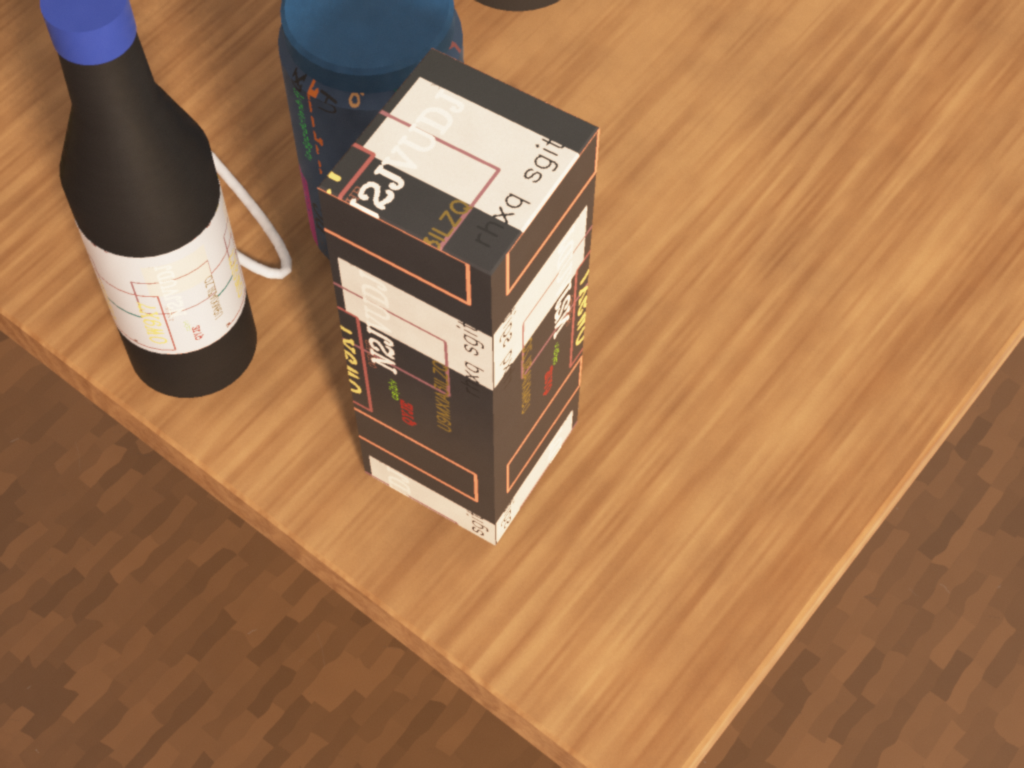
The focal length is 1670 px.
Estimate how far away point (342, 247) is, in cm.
58.3
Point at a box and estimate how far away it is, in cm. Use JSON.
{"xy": [463, 287], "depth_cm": 55.8}
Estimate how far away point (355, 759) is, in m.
1.538
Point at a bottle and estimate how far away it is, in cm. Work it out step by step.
Pixel: (149, 207)
Edges: (72, 211), (216, 173)
Size in pixels = sqrt((216 - 72)^2 + (211 - 173)^2) = 149 px
Real size: about 5.8 cm
Depth = focal length * real size / size in pixels = 1670 * 5.8 / 149 = 65.0 cm
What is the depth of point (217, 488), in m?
0.755
